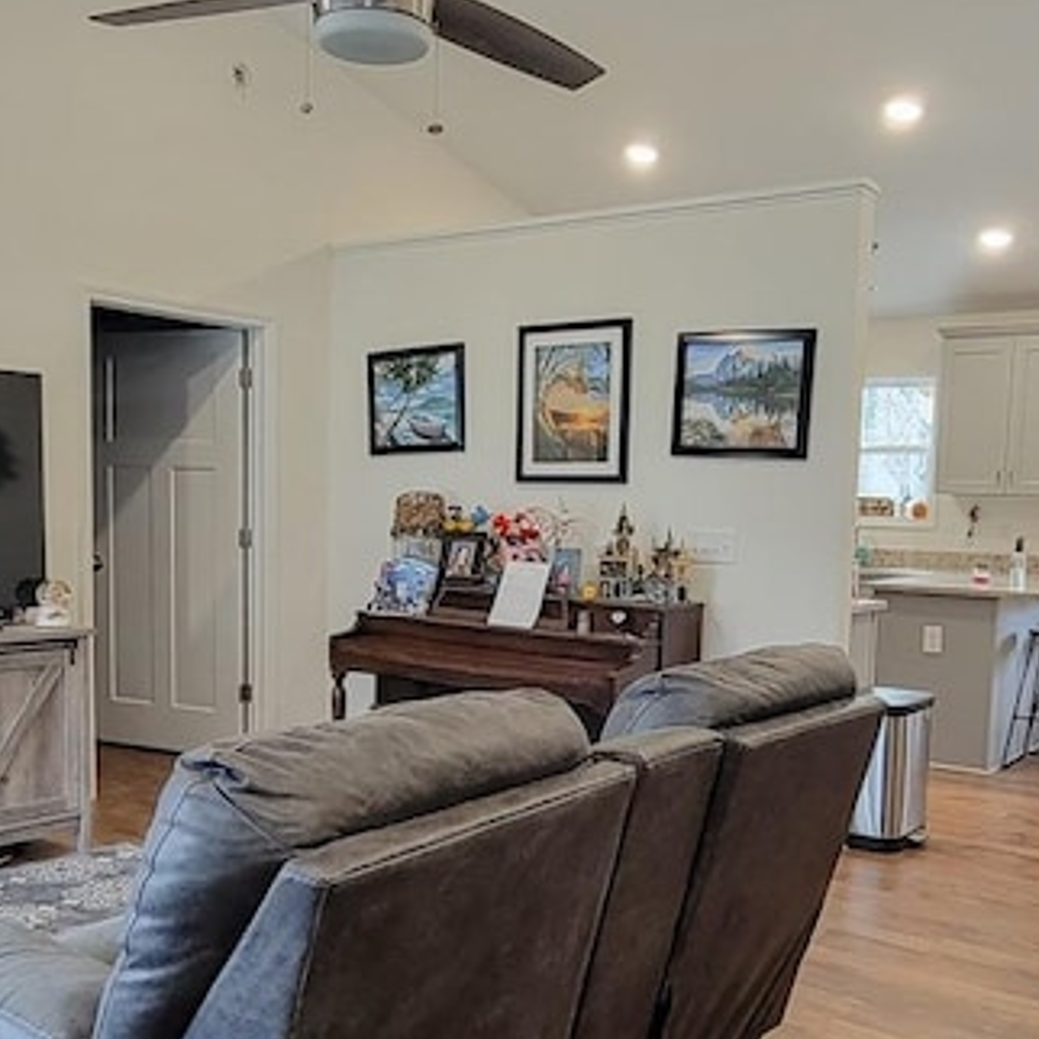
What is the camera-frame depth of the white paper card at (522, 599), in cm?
499.6
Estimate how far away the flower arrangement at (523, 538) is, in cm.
516.0
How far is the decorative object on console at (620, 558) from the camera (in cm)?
493.0
